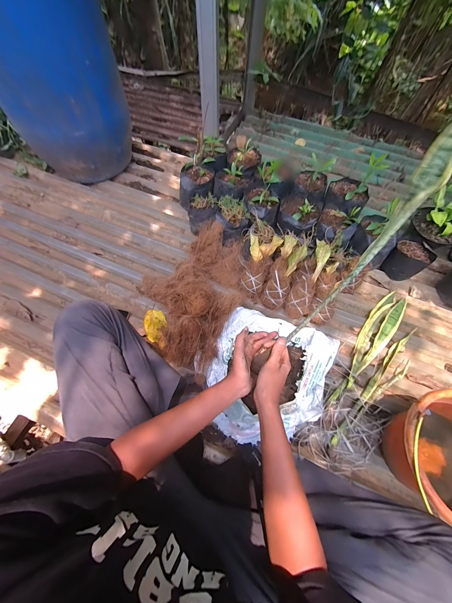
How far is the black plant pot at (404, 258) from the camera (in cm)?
92.1
